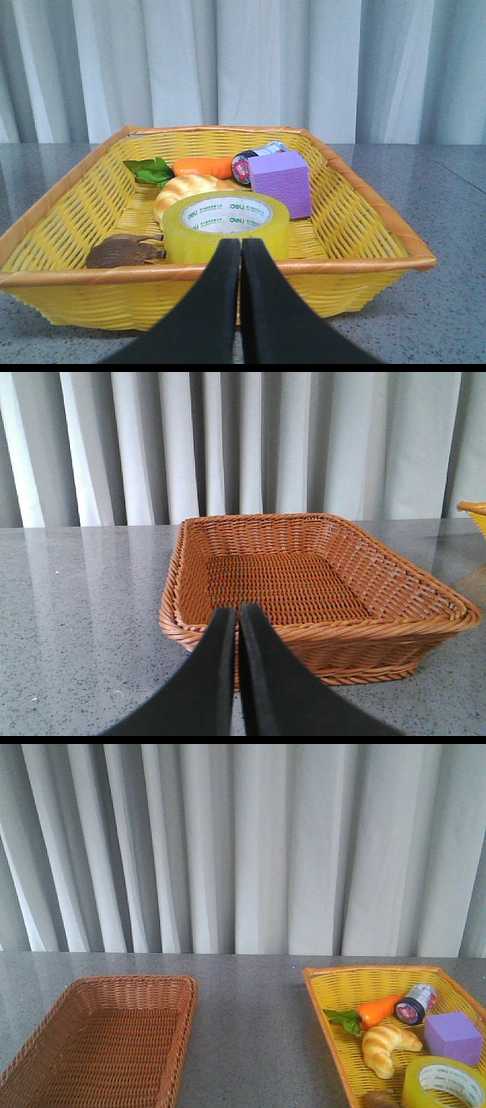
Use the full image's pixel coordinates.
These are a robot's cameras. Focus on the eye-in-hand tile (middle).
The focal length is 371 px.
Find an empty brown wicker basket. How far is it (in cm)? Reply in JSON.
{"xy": [303, 633], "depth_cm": 24.9}
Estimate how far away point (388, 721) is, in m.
0.264
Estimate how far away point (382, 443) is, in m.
0.730
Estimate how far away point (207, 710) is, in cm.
6.4
